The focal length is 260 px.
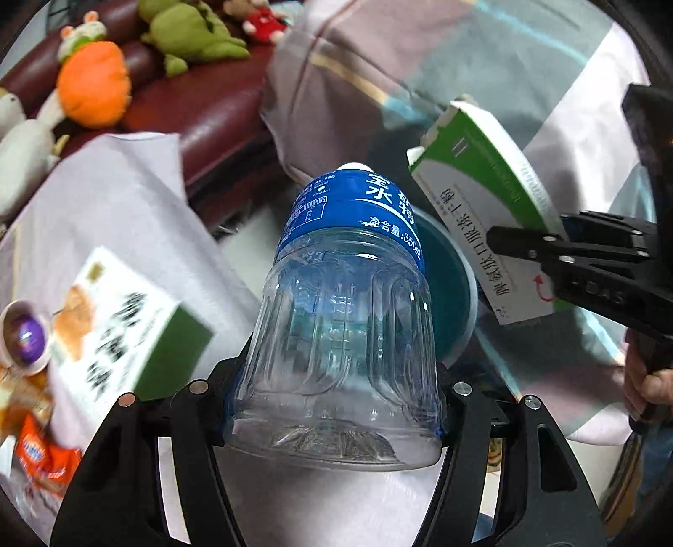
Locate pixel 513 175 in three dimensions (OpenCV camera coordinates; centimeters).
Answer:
(10.8, -5.8, 11.6)

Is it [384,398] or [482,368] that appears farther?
[482,368]

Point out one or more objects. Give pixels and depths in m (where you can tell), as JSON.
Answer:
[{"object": "clear plastic bottle", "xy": [345, 328]}, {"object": "table", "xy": [118, 185], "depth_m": 0.227}]

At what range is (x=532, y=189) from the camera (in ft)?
0.374

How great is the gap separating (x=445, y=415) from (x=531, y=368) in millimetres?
368

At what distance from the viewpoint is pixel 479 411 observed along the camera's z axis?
61mm

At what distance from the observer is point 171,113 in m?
0.421

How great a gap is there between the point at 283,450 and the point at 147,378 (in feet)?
0.322

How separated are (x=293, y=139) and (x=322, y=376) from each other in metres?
0.384

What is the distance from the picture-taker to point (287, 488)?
13.0cm

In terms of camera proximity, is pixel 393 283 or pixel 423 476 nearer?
pixel 393 283

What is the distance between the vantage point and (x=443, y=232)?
1.013ft

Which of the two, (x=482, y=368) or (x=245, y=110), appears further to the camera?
(x=245, y=110)

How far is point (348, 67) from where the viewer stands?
0.814 feet

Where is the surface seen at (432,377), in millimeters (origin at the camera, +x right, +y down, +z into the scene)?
(34, 34, 76)

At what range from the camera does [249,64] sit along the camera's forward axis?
0.491m

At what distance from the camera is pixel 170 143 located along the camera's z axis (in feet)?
1.231

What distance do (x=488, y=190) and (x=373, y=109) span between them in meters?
0.193
